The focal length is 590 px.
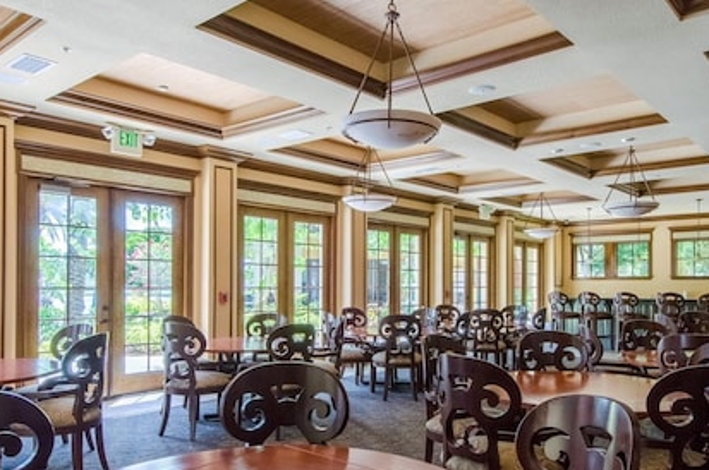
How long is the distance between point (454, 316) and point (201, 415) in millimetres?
4277

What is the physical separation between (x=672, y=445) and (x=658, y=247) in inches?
435

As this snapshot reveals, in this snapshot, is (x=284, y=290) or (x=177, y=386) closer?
(x=177, y=386)

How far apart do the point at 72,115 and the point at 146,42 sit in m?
2.09

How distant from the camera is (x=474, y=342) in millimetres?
6846

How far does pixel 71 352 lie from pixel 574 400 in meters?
2.88

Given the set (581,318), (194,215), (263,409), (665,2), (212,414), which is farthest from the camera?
(581,318)

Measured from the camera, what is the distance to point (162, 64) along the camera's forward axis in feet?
15.2

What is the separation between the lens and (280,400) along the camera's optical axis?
210 centimetres

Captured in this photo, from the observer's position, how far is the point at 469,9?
3590 mm

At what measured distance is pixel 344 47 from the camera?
4131 millimetres

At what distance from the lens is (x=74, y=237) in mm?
5606

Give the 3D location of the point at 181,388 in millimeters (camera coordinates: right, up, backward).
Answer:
(-1306, -1163, -4393)

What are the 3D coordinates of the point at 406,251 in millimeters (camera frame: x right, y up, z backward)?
(831, -275, -9444)

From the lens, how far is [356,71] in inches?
166

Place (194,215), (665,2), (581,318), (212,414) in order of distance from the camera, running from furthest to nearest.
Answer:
1. (581,318)
2. (194,215)
3. (212,414)
4. (665,2)

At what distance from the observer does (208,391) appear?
4397mm

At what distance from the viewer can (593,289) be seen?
1295 cm

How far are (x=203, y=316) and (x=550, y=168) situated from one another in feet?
14.4

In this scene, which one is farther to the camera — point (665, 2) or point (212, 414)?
point (212, 414)

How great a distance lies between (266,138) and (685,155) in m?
4.95

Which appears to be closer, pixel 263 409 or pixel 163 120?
pixel 263 409

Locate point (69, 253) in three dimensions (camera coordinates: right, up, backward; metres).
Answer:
(-2.68, -0.18, -5.56)
